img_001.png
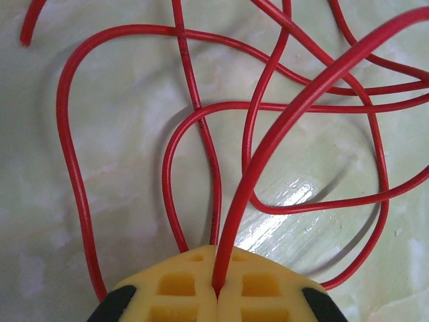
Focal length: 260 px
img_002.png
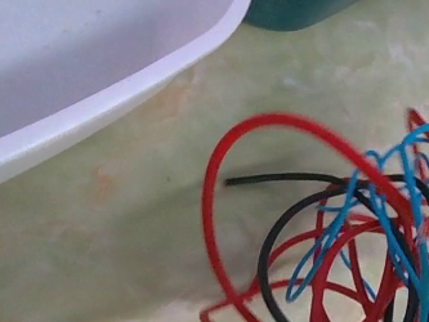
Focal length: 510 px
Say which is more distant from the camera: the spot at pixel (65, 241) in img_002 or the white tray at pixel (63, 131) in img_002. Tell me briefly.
My answer is the spot at pixel (65, 241) in img_002.
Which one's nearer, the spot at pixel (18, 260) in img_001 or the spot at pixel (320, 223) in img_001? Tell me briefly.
The spot at pixel (18, 260) in img_001, it seems.
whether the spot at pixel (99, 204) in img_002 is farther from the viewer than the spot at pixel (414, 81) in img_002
No
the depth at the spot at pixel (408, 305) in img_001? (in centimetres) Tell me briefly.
Its depth is about 12.6 cm.
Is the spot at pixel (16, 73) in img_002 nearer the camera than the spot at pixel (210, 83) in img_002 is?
Yes
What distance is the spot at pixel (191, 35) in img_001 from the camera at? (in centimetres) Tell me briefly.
Roughly 10.6 cm from the viewpoint.
